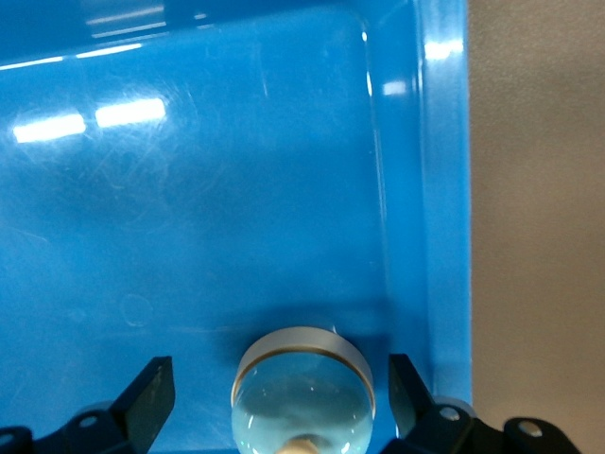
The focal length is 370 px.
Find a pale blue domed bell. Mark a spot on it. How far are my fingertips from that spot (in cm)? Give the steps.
Where the fingertips would meet: at (280, 361), depth ≈ 16.4 cm
Pale blue domed bell: at (302, 392), depth ≈ 13.7 cm
Ahead = object depth - fingertip depth = 13.7 - 16.4 = -2.7 cm
Right of the fingertips ≈ 1.0 cm
Down from the fingertips ≈ 0.2 cm
Total distance = sqrt(ahead^2 + right^2 + down^2) = sqrt((-2.7)^2 + 1.0^2 + 0.2^2) = 2.9 cm
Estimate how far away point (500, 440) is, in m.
0.099
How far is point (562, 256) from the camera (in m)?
0.147
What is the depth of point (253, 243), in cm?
15.2
